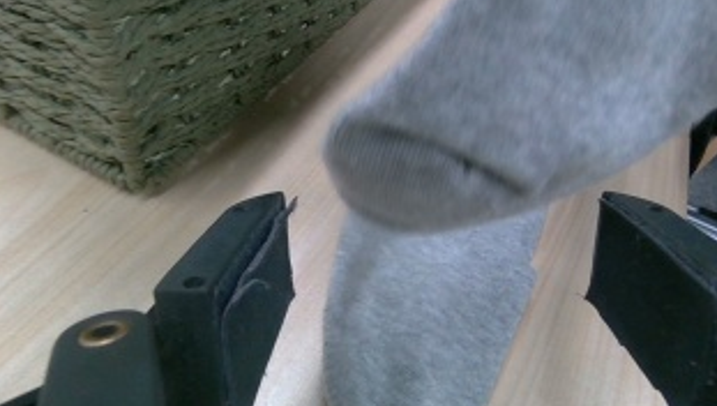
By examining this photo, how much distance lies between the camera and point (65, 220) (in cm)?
17.5

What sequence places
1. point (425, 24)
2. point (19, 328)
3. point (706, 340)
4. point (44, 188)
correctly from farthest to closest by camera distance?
point (425, 24) → point (44, 188) → point (19, 328) → point (706, 340)

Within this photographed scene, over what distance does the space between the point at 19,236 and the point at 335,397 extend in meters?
0.11

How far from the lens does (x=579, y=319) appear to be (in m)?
0.18

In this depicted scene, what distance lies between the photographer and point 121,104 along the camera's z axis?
0.15 meters

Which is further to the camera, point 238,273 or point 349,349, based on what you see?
point 349,349

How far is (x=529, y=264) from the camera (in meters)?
0.19

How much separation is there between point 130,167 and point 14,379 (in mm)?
69

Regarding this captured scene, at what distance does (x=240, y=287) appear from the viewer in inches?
3.03

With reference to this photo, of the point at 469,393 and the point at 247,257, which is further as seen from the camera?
the point at 469,393

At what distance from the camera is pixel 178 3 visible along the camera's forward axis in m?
0.16

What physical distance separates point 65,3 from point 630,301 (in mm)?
148

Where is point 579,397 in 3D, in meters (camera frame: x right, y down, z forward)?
(0.074, 0.065, 0.163)

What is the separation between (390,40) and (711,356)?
242mm

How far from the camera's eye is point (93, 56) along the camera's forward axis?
0.462 feet

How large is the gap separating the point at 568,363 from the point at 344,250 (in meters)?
0.09

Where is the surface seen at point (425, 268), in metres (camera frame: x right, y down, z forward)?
(0.025, 0.024, 0.182)

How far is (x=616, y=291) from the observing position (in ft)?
0.29

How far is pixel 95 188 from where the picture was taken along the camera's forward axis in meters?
0.18

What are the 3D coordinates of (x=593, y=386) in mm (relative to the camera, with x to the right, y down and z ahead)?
(81, 63, 167)

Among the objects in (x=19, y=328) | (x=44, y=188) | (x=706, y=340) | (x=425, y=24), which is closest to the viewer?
(x=706, y=340)

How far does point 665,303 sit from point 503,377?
0.323 feet

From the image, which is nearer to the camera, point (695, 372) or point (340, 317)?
point (695, 372)
